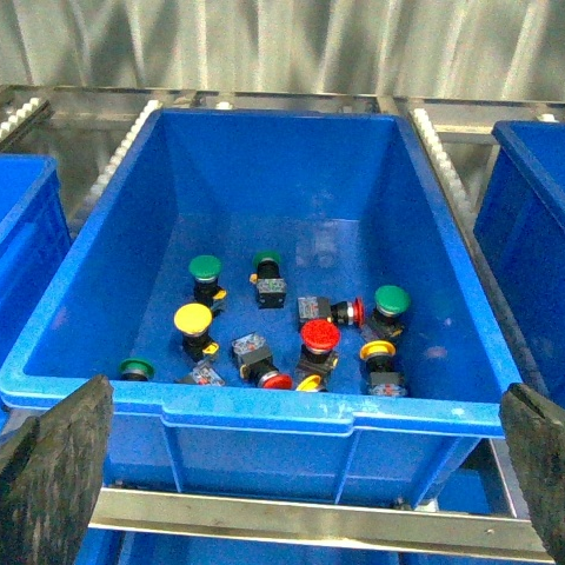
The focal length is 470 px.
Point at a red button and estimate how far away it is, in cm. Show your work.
Position in the image: (319, 337)
Edge pixels: (300, 334), (338, 334)
Apparent size = 338 − 300 = 38 px
Physical size ≈ 3.9 cm
Distance = focal length × physical size ÷ apparent size = 470 × 3.9 ÷ 38 = 48.2 cm
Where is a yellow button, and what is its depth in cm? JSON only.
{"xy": [193, 319], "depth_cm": 51.5}
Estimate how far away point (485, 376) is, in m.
0.337
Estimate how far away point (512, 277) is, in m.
0.588
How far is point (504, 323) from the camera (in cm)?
54.0
